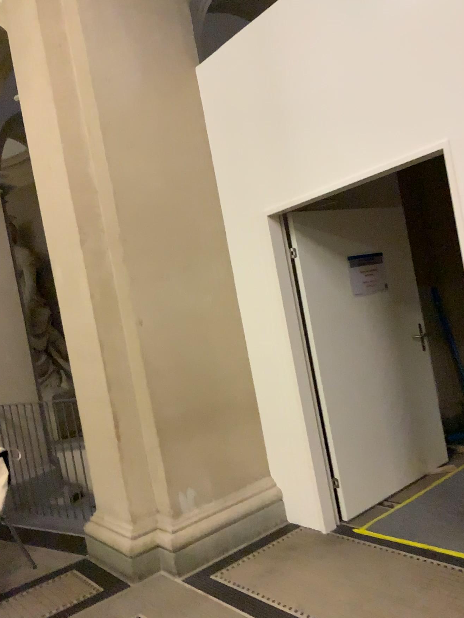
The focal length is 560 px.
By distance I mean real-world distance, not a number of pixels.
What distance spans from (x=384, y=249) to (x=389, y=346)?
73cm

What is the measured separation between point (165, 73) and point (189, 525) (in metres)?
2.89

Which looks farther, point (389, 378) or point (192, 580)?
point (389, 378)

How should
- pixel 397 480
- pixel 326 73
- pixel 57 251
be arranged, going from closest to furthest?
pixel 326 73, pixel 57 251, pixel 397 480

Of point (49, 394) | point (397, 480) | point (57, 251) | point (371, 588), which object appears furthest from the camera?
point (49, 394)

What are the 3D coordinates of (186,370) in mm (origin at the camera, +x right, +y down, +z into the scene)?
(-289, 392, 3568)

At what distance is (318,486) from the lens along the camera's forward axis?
11.6ft

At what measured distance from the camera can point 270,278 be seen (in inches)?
139

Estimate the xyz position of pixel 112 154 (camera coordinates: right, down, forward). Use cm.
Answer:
(-73, -94, 341)

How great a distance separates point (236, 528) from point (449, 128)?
2623 mm

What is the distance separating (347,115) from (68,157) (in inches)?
67.8

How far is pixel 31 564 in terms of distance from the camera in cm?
365

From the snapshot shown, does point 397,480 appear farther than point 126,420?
Yes

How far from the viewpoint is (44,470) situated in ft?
15.8

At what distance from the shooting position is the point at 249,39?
3372mm

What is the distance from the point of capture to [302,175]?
10.4 feet

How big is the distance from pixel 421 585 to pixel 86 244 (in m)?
2.59

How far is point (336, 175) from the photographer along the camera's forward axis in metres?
3.01

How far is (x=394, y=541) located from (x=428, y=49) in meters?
2.51

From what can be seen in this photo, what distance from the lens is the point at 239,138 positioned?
11.7ft

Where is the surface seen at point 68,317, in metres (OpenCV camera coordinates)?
(-1.05, 0.06, 3.59)

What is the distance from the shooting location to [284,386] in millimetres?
3557
